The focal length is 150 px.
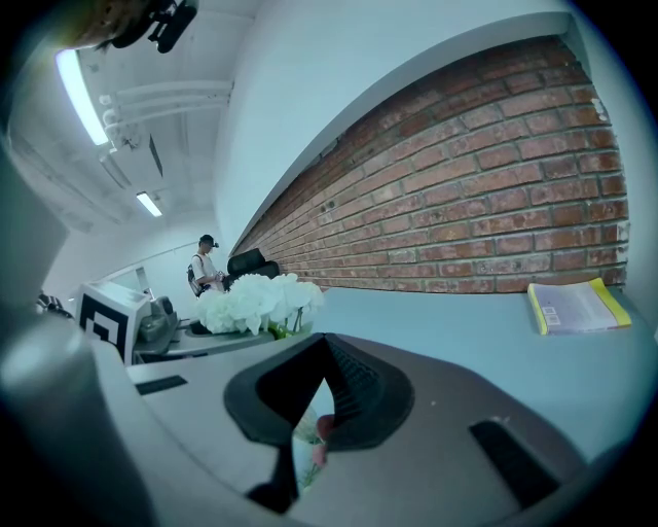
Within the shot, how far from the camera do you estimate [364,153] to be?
0.518m

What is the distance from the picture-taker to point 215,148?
1.967 m

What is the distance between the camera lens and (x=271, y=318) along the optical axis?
132 mm

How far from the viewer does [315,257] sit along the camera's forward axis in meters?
0.985

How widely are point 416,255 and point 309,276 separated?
763mm

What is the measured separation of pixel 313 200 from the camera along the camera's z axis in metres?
0.823

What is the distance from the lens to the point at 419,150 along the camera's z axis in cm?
38.0

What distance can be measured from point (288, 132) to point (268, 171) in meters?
0.294

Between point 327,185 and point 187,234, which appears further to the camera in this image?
point 187,234

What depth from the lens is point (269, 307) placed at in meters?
0.131

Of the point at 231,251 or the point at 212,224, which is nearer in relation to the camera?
the point at 231,251

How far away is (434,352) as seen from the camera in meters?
0.271

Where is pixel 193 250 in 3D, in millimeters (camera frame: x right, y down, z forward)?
(-3488, -225, 3322)

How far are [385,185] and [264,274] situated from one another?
1.145m

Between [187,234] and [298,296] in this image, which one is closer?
[298,296]

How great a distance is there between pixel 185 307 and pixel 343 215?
462.1cm

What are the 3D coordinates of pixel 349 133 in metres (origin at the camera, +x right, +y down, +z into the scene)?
(0.088, -0.510, 0.524)
